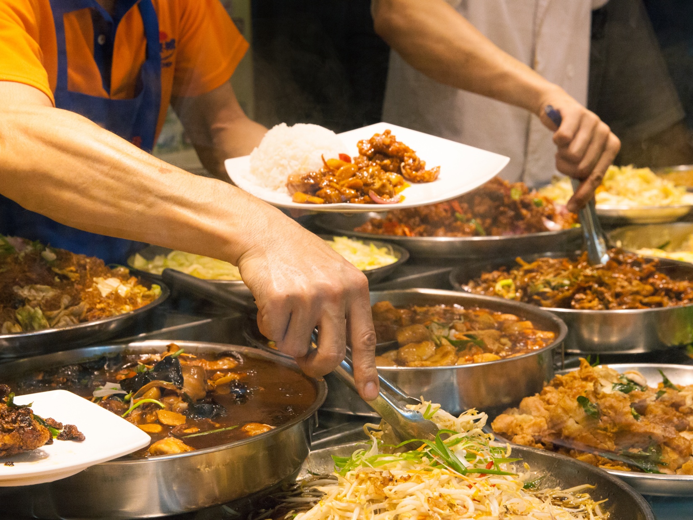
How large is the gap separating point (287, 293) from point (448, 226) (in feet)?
6.38

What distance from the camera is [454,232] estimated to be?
10.5ft

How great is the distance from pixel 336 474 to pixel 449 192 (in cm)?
92

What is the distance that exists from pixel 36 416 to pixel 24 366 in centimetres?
55

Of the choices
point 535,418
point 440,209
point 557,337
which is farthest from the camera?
point 440,209

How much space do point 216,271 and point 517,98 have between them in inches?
54.1

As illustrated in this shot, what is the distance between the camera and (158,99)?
8.42 ft

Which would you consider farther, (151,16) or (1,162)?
(151,16)

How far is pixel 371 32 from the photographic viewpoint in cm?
272

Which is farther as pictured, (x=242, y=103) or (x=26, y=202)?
(x=242, y=103)

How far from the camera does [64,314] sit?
7.19ft

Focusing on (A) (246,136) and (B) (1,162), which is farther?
(A) (246,136)

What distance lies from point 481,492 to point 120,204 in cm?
98

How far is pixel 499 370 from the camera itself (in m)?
1.94

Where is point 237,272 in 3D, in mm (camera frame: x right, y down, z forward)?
(-428, 49, 2793)

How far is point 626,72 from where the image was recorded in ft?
9.98

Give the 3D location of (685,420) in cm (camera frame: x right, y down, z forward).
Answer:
(92, 43, 189)

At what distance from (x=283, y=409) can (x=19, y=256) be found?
117 centimetres

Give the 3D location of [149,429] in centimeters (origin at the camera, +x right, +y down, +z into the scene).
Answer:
(-45, 39, 164)

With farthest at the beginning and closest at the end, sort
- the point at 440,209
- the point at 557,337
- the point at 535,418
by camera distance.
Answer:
the point at 440,209
the point at 557,337
the point at 535,418

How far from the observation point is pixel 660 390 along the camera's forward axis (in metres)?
2.06

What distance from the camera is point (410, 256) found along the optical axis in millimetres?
3157

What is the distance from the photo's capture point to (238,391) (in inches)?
71.9
